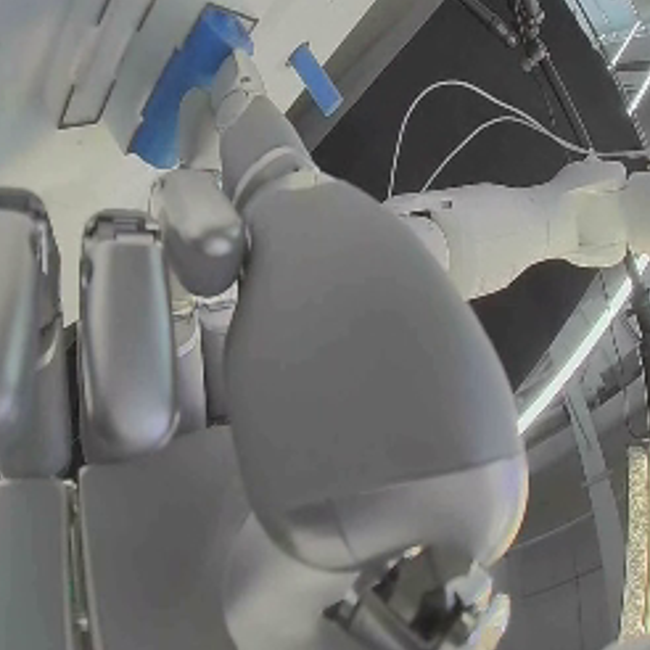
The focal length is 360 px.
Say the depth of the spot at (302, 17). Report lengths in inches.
7.5 inches from the camera.

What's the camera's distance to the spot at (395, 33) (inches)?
Approximately 16.7 inches.

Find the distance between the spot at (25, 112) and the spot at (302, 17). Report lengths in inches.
The distance is about 6.9 inches.

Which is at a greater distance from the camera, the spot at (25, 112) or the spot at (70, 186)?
The spot at (70, 186) is the more distant one.

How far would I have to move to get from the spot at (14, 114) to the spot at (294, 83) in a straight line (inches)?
~9.3 inches

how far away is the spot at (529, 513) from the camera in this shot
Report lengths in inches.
I'd estimate 111.8 inches.

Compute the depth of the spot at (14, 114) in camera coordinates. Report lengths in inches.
It's roughly 3.2 inches from the lens.

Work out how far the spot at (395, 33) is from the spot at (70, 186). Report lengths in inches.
Approximately 17.9 inches.

